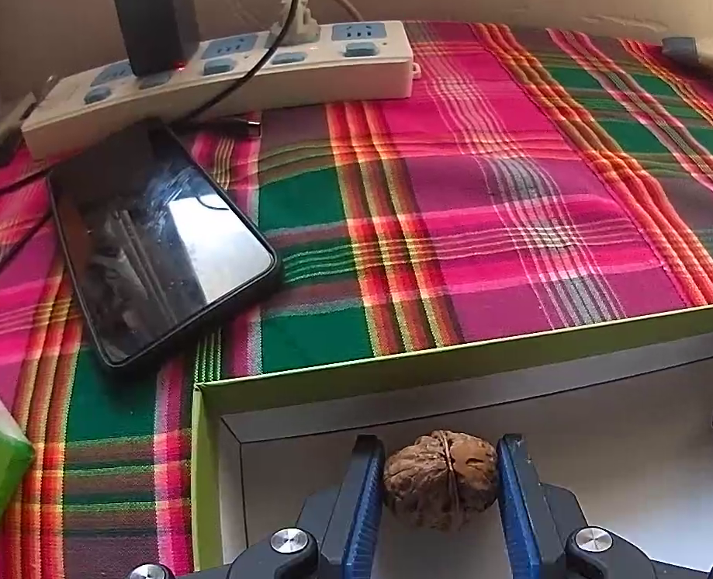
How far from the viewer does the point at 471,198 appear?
196 mm

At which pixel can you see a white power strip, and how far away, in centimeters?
(223,80), 24.2 centimeters

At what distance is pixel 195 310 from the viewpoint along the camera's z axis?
157 mm

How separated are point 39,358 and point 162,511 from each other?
0.086 metres

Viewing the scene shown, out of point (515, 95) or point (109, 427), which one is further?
point (515, 95)

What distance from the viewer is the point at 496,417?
13.2 cm

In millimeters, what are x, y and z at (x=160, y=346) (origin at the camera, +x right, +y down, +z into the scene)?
(-66, 18, 150)

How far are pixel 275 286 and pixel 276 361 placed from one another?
3.0 centimetres

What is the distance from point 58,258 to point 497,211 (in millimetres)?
200

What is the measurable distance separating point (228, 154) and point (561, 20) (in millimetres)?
345

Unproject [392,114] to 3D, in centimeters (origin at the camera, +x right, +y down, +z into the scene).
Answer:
(1.7, -9.4, 24.5)

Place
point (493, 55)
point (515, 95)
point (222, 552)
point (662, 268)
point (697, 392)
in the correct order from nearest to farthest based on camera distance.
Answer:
point (222, 552), point (697, 392), point (662, 268), point (515, 95), point (493, 55)

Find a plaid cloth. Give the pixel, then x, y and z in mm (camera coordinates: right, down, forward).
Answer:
[517,172], at (72, -55, 207)

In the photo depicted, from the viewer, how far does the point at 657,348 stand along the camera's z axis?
0.123m

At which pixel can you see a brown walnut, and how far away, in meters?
(440, 481), 0.094 meters

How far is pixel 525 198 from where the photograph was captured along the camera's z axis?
19.4cm

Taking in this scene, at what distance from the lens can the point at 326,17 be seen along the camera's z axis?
1.092ft

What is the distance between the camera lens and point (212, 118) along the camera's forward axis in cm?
25.5

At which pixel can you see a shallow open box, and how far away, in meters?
(517, 343), 0.110 meters

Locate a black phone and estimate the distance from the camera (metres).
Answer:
(160,250), 0.176 metres

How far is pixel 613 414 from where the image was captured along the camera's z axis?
0.421ft

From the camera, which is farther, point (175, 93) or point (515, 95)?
point (515, 95)
